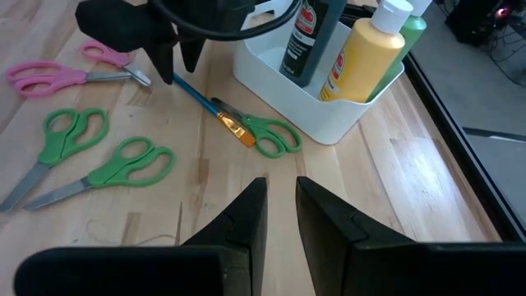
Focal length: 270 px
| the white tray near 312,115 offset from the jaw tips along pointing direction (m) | 0.208 |
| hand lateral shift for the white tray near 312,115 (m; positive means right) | 0.049 |
